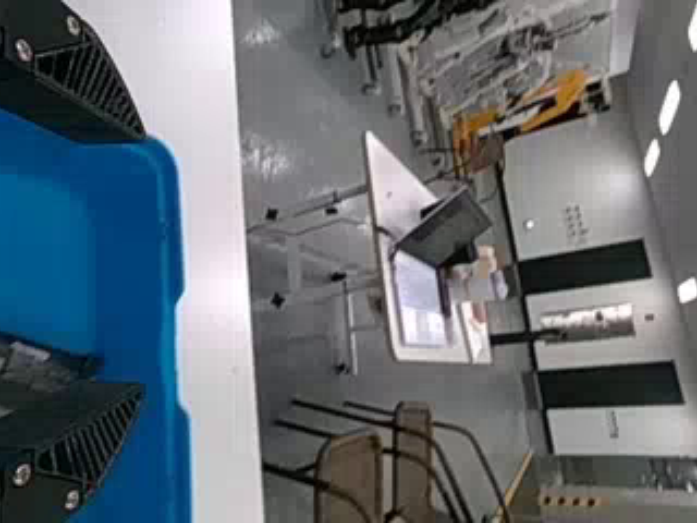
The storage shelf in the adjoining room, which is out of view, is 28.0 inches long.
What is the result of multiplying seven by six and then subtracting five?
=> The result is thirty-seven.
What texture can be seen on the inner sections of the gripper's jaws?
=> The inner sections have a ribbed texture of closely spaced slats.
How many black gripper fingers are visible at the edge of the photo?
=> Two black gripper fingers are visible.
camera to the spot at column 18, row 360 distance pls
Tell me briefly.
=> Maybe 0.9 ft.
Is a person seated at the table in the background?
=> No, nobody is seated at the table.
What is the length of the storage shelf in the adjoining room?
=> 28.0 inches
